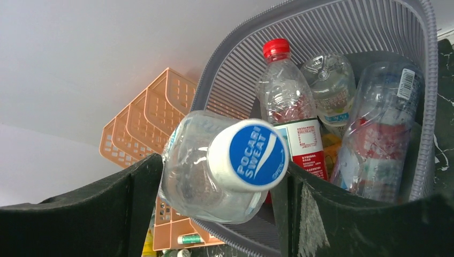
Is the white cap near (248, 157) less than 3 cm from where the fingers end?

no

